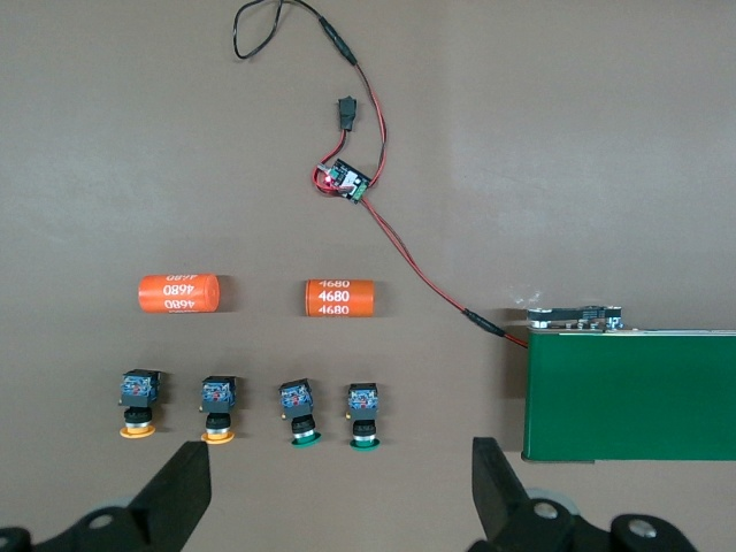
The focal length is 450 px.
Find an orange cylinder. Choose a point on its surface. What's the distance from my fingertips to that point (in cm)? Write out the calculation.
Where the fingertips would meet: at (343, 449), depth ≈ 16.4 cm
Orange cylinder: at (162, 292), depth ≈ 51.3 cm
Forward = object depth - fingertip depth = 51.3 - 16.4 = 34.9 cm
Right of the fingertips ≈ -23.1 cm
Down from the fingertips ≈ -4.9 cm
Straight-line distance = √(forward² + right² + down²) = √(34.9² + (-23.1)² + (-4.9)²) = 42.1 cm
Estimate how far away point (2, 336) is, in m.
0.557
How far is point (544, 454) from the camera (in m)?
0.512
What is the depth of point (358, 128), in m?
0.543
